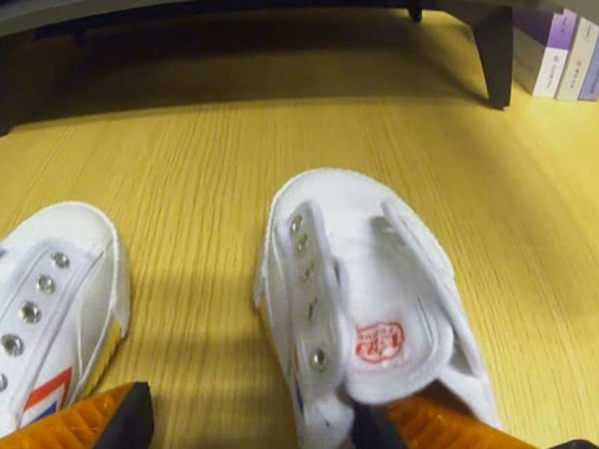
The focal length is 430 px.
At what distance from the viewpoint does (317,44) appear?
0.418 metres

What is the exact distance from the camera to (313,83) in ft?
1.169

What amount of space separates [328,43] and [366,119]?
0.559 ft

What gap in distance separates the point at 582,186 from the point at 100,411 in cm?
34.4

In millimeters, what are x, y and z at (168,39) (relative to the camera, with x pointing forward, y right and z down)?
(442, -155, -259)

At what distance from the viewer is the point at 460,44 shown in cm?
43.6

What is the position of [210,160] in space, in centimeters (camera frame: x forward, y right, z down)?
(28.2, -6.2, -5.1)

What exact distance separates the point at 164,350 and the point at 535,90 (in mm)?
415

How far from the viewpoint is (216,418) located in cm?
16.5

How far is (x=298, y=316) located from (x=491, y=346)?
11.0 cm

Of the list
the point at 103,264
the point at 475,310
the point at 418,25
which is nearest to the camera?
the point at 103,264

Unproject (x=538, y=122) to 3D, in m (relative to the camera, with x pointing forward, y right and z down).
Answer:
(0.324, 0.224, -0.101)

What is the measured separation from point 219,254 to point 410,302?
120 millimetres

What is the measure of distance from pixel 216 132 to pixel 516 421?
0.294 m

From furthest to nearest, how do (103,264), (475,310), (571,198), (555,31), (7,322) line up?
(555,31) → (571,198) → (475,310) → (103,264) → (7,322)

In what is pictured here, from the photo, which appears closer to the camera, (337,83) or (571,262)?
(571,262)

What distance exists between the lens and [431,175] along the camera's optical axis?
27.3 centimetres

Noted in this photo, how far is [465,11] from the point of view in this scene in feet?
0.878

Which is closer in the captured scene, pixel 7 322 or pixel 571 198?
pixel 7 322

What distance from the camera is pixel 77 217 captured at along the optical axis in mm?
192

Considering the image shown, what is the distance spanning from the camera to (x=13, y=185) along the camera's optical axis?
0.265m

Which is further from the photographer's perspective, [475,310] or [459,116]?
[459,116]

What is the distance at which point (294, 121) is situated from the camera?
1.034 feet
